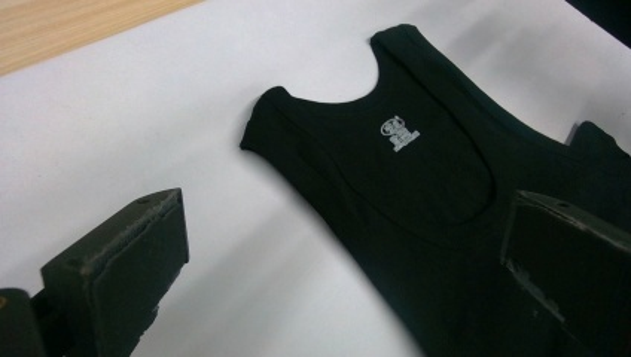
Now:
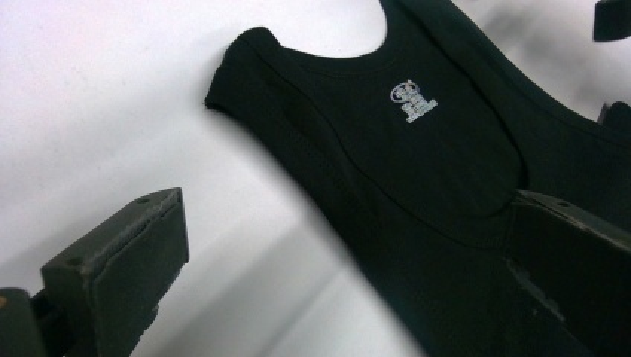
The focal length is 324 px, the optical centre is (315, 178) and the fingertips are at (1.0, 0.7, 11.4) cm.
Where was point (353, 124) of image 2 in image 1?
[350, 155]
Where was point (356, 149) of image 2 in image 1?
[352, 175]
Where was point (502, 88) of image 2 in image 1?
[477, 117]
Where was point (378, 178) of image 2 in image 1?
[369, 196]
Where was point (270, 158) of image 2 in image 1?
[287, 185]
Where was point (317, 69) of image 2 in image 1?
[322, 114]
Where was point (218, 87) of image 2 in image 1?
[249, 135]
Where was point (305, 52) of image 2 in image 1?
[312, 101]
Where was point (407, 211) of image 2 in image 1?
[392, 221]
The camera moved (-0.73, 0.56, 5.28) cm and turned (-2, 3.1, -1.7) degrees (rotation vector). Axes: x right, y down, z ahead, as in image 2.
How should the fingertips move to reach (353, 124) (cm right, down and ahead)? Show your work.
Match in image 1: (350, 155)
Lens distortion: small
Corrected for the turn = (350, 155) rotated by (2, -3.1, 1.7) degrees = (333, 145)
Shift in y = 145 − 124 = 21 px
Pixels from centre = 145 − 178 = -33 px
Depth = (focal length × move down − pixels from centre × move ahead) ÷ shift = (324 × 0.56 − (-33) × 5.28) ÷ 21 = (181.44 − (-174.24)) ÷ 21 = 355.68 ÷ 21 = 16.9 cm
Right of the camera = (x − centre x) × depth ÷ focal length = (353 − 315) × 16.9 ÷ 324 = 2.0 cm
Down from the camera = (y − centre y) × depth ÷ focal length = (124 − 178) × 16.9 ÷ 324 = -2.8 cm
From the fingertips = (right, down, depth) − fingertips = (2.0, -2.8, 16.9) − (1.0, 0.7, 11.4) = (1.0, -3.5, 5.5) cm
Between the fingers? no
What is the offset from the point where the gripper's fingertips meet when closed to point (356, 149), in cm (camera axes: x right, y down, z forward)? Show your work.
Match in image 1: (352, 175)
Lens distortion: small
Corrected for the turn = (352, 175) rotated by (2, -3.1, 1.7) degrees = (335, 165)
Shift in x = 335 − 356 = -21 px
Pixels from centre = 335 − 315 = 20 px
Depth = (focal length × move right − pixels from centre × move ahead) ÷ shift = (324 × (-0.73) − 20 × 5.28) ÷ (-21) = (-236.52 − 105.6) ÷ (-21) = -342.12 ÷ (-21) = 16.3 cm
Right of the camera = (x − centre x) × depth ÷ focal length = (356 − 315) × 16.3 ÷ 324 = 2.1 cm
Down from the camera = (y − centre y) × depth ÷ focal length = (149 − 178) × 16.3 ÷ 324 = -1.5 cm
From the fingertips = (right, down, depth) − fingertips = (2.1, -1.5, 16.3) − (1.0, 0.7, 11.4) = (1.1, -2.2, 4.9) cm
Between the fingers? no
